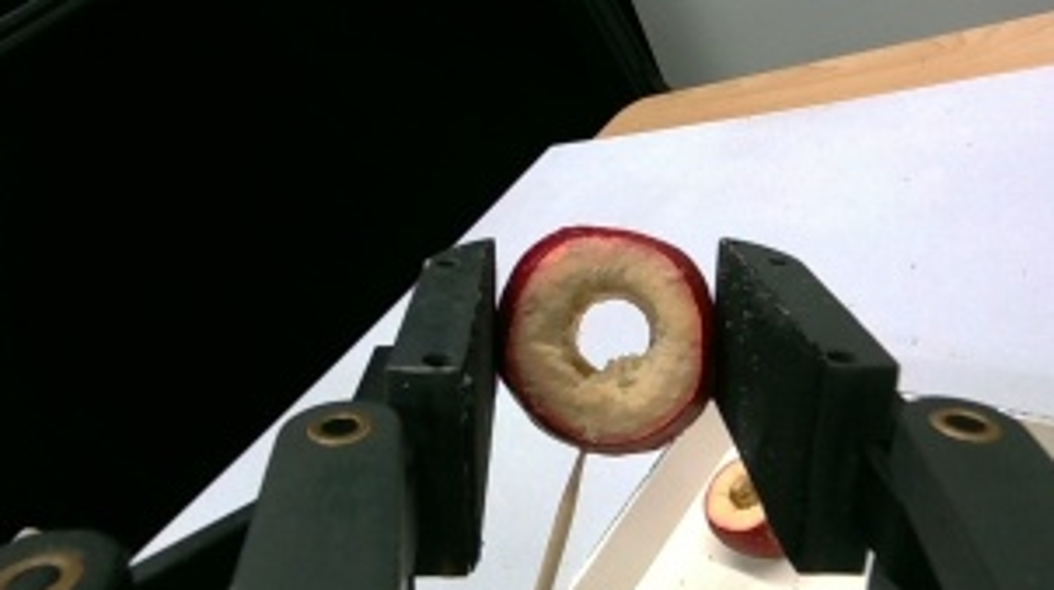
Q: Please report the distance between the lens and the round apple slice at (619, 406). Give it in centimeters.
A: 8.1 cm
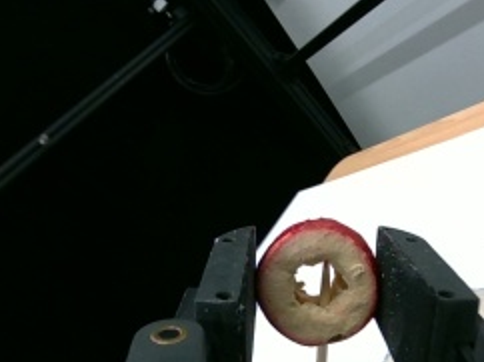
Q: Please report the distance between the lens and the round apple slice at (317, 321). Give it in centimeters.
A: 8.6 cm
